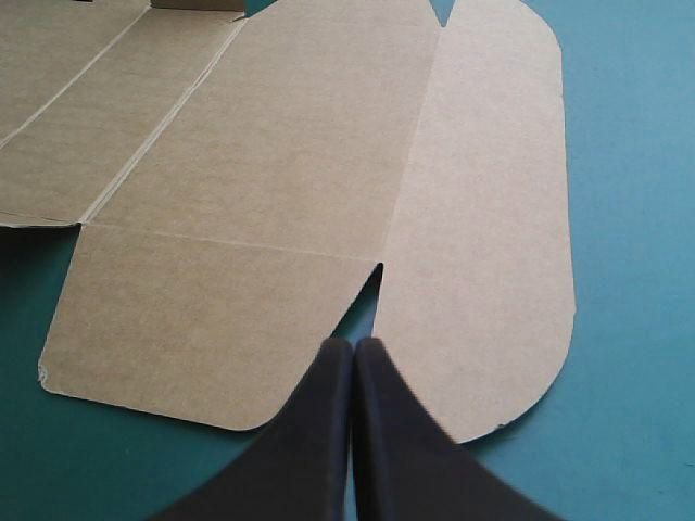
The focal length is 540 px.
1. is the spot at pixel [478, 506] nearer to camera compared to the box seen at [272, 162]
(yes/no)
Yes.
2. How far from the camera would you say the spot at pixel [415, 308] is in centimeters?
27.7 cm.
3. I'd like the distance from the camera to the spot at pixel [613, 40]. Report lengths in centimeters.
46.1 cm.
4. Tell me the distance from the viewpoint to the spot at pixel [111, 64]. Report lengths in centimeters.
44.2 cm.
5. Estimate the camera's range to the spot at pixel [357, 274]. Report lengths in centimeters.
29.3 cm.
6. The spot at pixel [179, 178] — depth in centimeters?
34.7 cm.
